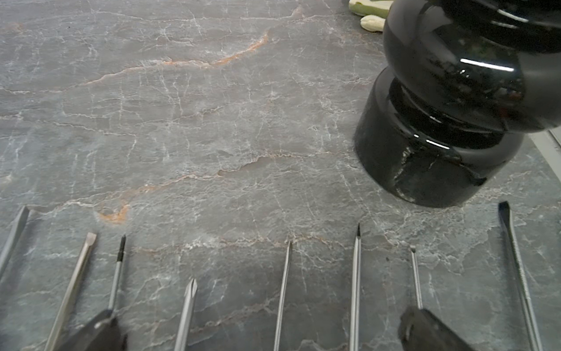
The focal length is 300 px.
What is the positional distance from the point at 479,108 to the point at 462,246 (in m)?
0.087

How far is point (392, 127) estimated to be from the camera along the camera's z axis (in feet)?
0.594

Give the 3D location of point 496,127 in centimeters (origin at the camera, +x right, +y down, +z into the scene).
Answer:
(9.9, -2.1, 14.4)

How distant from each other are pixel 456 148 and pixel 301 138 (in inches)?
3.91

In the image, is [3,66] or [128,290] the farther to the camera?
[3,66]

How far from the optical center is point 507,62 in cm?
13.2

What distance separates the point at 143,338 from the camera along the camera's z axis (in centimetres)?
14.4

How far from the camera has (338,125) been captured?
23.8 cm

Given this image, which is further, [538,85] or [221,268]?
[221,268]

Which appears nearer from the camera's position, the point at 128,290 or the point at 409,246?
the point at 128,290

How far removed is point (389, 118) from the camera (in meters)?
0.182

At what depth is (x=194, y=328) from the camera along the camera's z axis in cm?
15.0

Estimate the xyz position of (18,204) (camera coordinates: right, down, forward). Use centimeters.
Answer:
(-16.3, 1.7, 17.3)

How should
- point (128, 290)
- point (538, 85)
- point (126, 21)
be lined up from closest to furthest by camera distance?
1. point (538, 85)
2. point (128, 290)
3. point (126, 21)

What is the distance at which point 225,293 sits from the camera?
0.523 ft

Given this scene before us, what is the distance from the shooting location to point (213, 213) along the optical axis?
7.24 inches

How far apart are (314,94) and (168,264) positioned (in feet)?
0.561

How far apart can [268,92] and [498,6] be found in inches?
6.36

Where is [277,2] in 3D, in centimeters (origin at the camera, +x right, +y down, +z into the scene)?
(-0.4, -18.9, 34.2)

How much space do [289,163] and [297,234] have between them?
0.050m

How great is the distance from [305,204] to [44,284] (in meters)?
0.152

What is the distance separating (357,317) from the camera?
155 millimetres

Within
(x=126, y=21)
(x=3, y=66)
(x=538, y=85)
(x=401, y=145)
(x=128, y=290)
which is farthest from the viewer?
(x=126, y=21)
